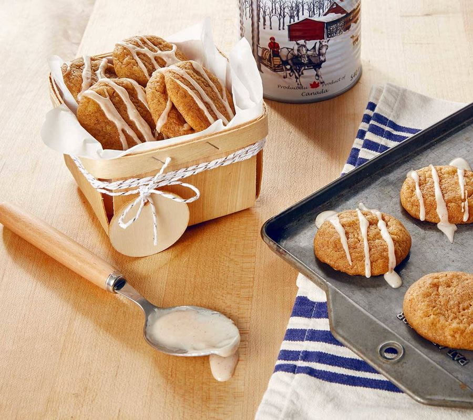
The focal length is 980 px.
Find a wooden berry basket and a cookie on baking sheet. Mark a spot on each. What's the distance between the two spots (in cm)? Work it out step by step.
Wooden berry basket: pixel (183, 154), depth ≈ 60.2 cm
Cookie on baking sheet: pixel (352, 242), depth ≈ 60.9 cm
Gap across the image ≈ 11.8 cm
Depth gap = 60.9 − 60.2 = 0.7 cm
Straight-line distance = √(gap across the image² + depth gap²) = √(11.8² + 0.7²) = 11.8 cm
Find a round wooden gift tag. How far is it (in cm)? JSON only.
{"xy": [144, 227], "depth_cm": 62.9}
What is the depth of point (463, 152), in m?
0.690
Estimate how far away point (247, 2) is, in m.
0.701
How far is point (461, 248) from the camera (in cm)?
62.4
